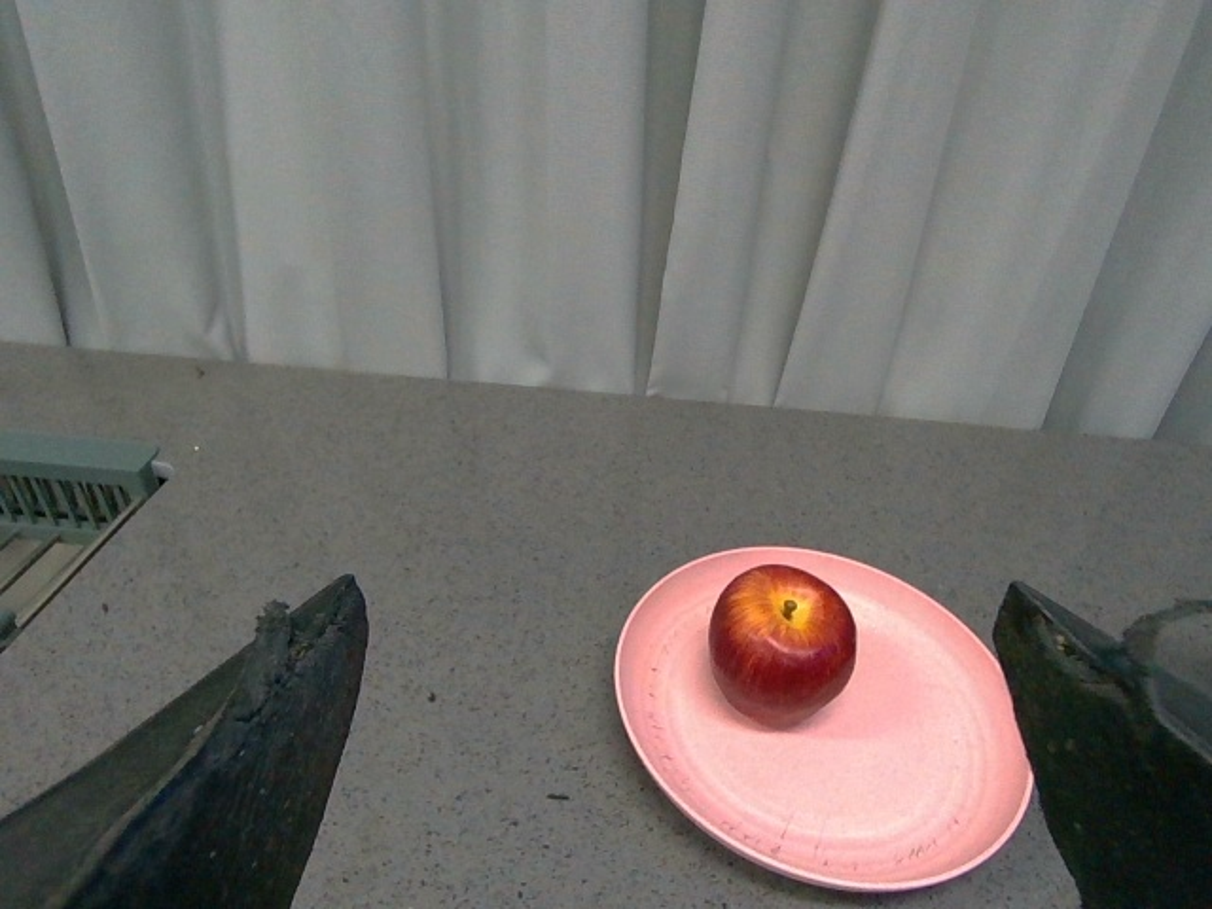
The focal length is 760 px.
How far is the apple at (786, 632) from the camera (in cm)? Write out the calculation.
Actual size ≈ 8.4 cm
Opposite edges: (745, 715), (815, 576)
Apparent size = √((815 - 745)² + (715 - 576)²) = 156 px
Distance from the camera = focal length · actual size / apparent size = 760 · 8.4 / 156 = 40.9 cm
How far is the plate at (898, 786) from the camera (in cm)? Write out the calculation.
Actual size ≈ 22.3 cm
Opposite edges: (627, 621), (1020, 817)
Apparent size = √((1020 - 627)² + (817 - 621)²) = 439 px
Distance from the camera = focal length · actual size / apparent size = 760 · 22.3 / 439 = 38.6 cm
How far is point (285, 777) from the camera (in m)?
0.078
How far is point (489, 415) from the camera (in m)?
0.708
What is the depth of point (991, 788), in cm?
38.7
